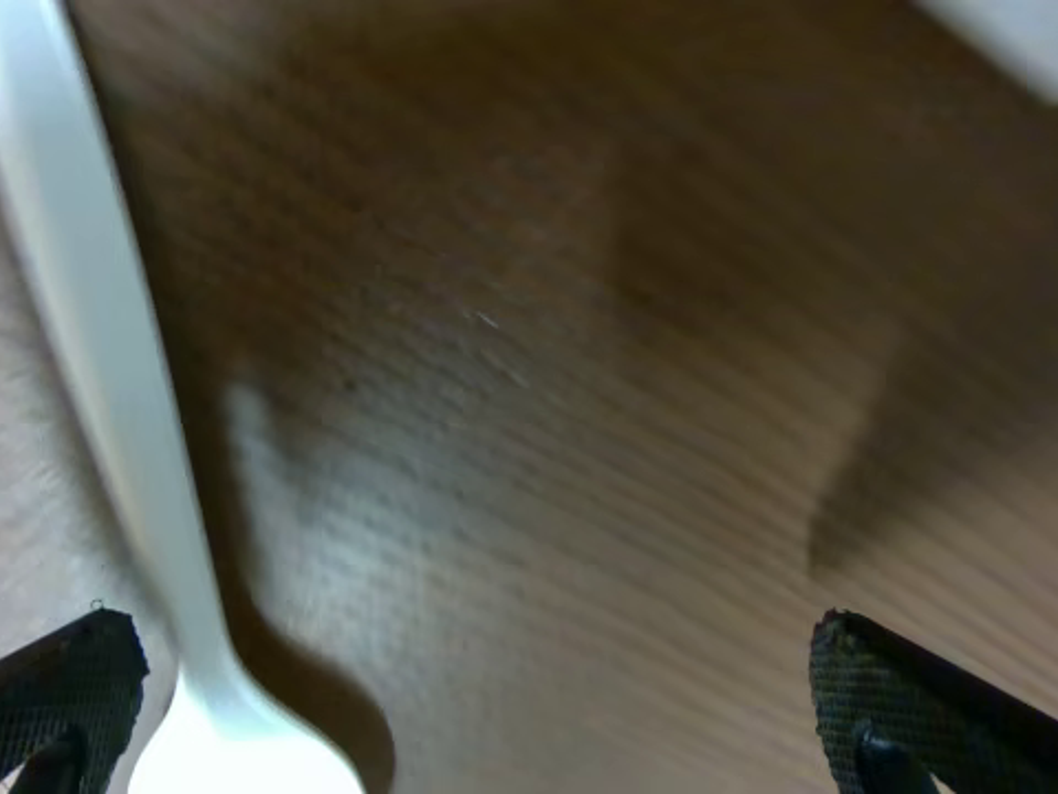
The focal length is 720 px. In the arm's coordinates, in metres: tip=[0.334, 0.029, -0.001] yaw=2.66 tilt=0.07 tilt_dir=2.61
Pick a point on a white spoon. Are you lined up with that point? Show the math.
White spoon: pixel (230, 746)
Going straight down, the gripper lands at: (455, 592)
Offset right in the picture ≈ -0.038 m
Offset up in the picture ≈ -0.031 m
Picture right, in the arm's axes = (cos(yaw), sin(yaw)) = (cos(2.66), sin(2.66)) = (-0.886, 0.463)
Picture up, in the arm's axes = (-sin(yaw), cos(yaw)) = (-0.463, -0.886)
Move = offset right × picture right + offset up × picture up = -0.038 × (-0.886, 0.463) + (-0.031) × (-0.463, -0.886) = (0.048, 0.010) m
New position = tip + move = (0.334, 0.029) + (0.048, 0.010) = (0.382, 0.039) m
Distance to move = √(0.048² + 0.010²) = 0.049 m
Lined up (within 0.02 m)? 0.049 ≥ 0.02, so no
